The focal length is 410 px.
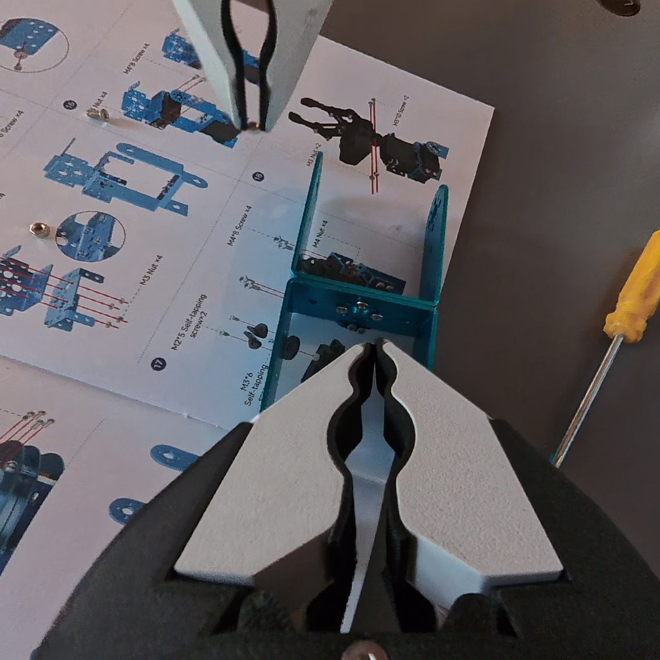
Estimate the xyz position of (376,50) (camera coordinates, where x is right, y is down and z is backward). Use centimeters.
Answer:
(2.8, -14.9, -24.2)

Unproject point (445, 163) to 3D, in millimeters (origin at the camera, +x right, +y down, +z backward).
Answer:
(61, -83, -215)

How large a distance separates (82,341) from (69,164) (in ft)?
0.266

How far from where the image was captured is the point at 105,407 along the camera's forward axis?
0.499 feet

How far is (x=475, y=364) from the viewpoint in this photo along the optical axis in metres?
0.171

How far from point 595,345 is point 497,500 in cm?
14.7

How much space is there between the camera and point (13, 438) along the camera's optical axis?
0.462 feet

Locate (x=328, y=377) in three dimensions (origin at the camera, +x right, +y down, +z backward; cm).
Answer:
(0.1, 1.4, -11.1)

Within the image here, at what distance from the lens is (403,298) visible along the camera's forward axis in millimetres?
153

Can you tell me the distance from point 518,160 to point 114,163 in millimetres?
194

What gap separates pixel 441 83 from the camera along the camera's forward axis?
0.779ft

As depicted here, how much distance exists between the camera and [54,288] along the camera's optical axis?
172mm

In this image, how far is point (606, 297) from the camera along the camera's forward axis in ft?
0.624

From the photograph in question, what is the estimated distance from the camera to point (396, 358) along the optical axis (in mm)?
117

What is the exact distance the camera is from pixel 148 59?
224 mm

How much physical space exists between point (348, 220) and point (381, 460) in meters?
0.110
